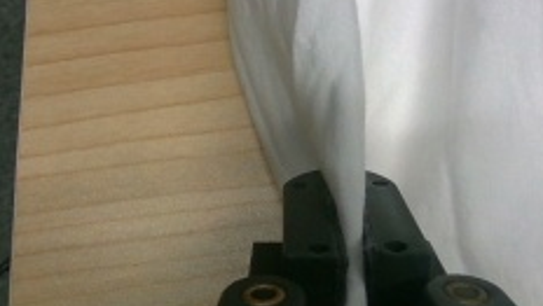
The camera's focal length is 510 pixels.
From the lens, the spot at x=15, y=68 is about 1.081 m away.
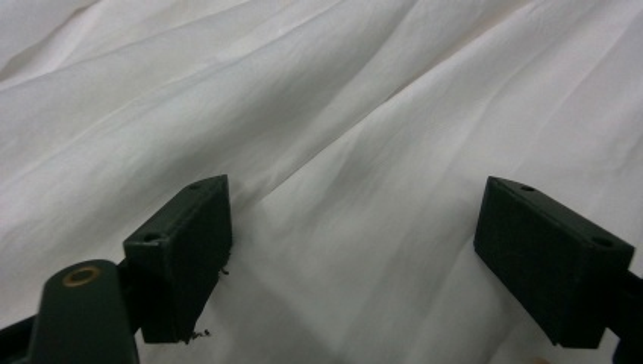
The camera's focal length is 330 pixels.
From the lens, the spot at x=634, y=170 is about 0.127 m away.
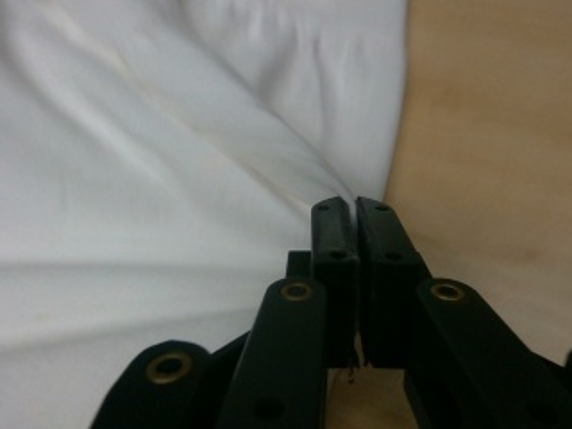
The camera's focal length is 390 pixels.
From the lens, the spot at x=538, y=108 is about 0.154 m away.
